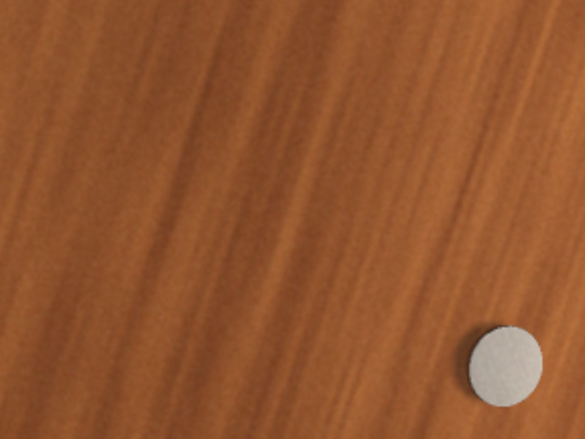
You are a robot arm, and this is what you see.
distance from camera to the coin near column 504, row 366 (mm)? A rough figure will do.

170 mm

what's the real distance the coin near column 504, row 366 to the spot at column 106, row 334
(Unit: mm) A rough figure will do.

99 mm

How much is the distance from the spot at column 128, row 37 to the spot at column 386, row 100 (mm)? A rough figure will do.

60 mm

